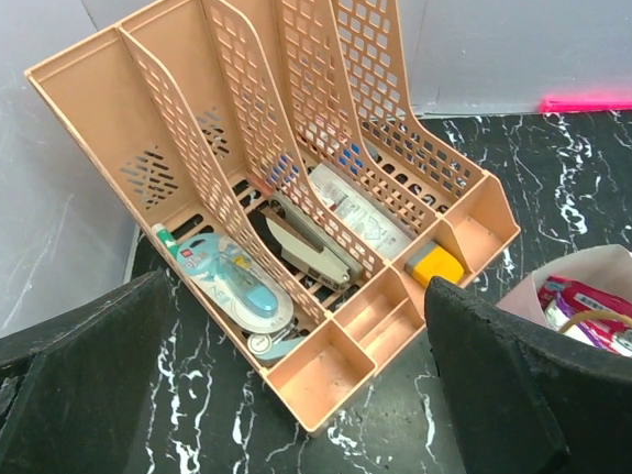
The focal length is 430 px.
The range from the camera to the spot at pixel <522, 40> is 562mm.
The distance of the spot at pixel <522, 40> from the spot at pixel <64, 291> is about 631mm.
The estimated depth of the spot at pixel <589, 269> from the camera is 322mm.
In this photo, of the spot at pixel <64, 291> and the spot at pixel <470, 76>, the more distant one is the spot at pixel <470, 76>.
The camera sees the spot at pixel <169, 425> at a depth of 452mm.
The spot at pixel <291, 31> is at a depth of 454mm.
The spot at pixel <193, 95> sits 449mm from the camera.
